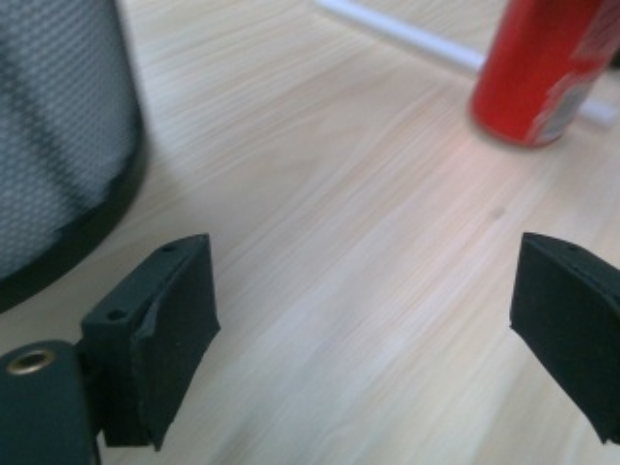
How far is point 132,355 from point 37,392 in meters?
0.01

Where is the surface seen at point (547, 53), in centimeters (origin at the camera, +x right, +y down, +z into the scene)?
(11.3, -8.6, 19.6)

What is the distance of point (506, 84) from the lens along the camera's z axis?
0.22m

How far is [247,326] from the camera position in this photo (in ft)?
0.54

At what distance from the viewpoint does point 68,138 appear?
16.1cm

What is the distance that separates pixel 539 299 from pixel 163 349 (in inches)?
3.03

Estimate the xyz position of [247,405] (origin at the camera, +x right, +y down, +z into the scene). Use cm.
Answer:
(-2.2, 6.1, 14.8)

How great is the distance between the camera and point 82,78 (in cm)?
15.8

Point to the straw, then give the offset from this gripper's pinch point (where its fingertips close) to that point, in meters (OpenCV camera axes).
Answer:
(417, 35), offset (0.067, -0.155, 0.197)

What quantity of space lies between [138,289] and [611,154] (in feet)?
0.88

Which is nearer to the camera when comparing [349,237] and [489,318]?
[489,318]

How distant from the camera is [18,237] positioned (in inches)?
6.27

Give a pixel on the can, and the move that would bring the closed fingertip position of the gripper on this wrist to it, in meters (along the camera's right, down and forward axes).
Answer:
[549,66], offset (0.103, -0.088, 0.086)

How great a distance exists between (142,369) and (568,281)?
0.258 feet

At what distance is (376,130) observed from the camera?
0.24 metres

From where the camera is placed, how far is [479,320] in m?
0.17

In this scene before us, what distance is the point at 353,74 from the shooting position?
0.28m

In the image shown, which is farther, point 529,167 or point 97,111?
point 529,167
